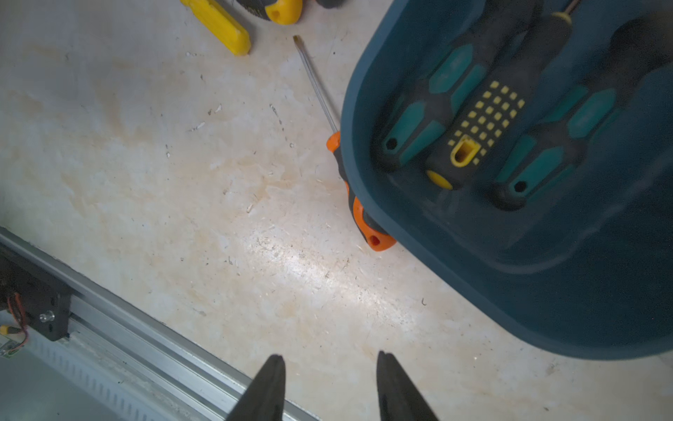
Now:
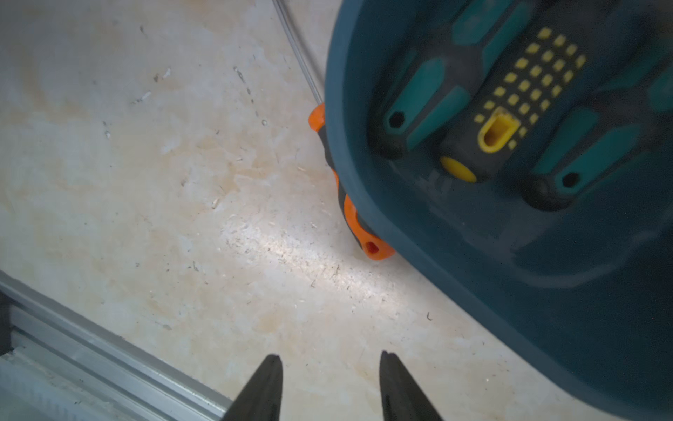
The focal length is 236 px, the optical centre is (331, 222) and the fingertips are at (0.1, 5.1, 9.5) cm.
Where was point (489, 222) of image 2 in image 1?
[467, 222]
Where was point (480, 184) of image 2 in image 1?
[457, 192]
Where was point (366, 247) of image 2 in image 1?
[370, 241]
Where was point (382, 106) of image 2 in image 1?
[381, 134]
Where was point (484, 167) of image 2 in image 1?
[457, 177]
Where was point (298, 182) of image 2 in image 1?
[316, 191]
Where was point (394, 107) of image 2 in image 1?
[389, 135]
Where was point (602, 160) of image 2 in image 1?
[541, 172]
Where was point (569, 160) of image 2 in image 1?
[518, 172]
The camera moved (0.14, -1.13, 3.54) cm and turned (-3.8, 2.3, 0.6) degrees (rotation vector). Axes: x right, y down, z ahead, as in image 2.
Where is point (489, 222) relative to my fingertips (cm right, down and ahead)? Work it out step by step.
Same point in image 1: (467, 222)
Lens distortion: small
With the camera's turn undone = (467, 222) rotated by (3.8, -2.3, -0.6) degrees = (455, 205)
Shift in x = 455 - 489 = -34 px
Pixels from centre = 455 - 331 = 124 px
Depth = (focal length * move right - pixels from centre * move ahead) / shift = (236 * 0.14 - 124 * 3.54) / (-34) = (33.04 - 438.96) / (-34) = -405.92 / (-34) = 11.9 cm
Right of the camera = (x - centre x) * depth / focal length = (489 - 331) * 11.9 / 236 = 8.0 cm
Down from the camera = (y - centre y) * depth / focal length = (222 - 222) * 11.9 / 236 = 0.0 cm
From the fingertips = (right, down, depth) - fingertips = (8.0, 0.0, 11.9) - (0.1, 5.1, 9.5) = (7.9, -5.1, 2.4) cm
If I closed now, would that point be between the fingertips? no
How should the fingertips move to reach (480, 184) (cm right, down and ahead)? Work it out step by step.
Same point in image 1: (457, 192)
Lens distortion: small
With the camera's turn undone = (457, 192) rotated by (3.8, -2.3, -0.6) degrees = (446, 175)
Shift in x = 446 - 480 = -34 px
Pixels from centre = 446 - 331 = 115 px
Depth = (focal length * move right - pixels from centre * move ahead) / shift = (236 * 0.14 - 115 * 3.54) / (-34) = (33.04 - 407.1) / (-34) = -374.06 / (-34) = 11.0 cm
Right of the camera: about 6.9 cm
Down from the camera: about -1.6 cm
From the fingertips = (right, down, depth) - fingertips = (6.9, -1.6, 11.0) - (0.1, 5.1, 9.5) = (6.8, -6.7, 1.5) cm
If I closed now, would that point be between the fingertips? no
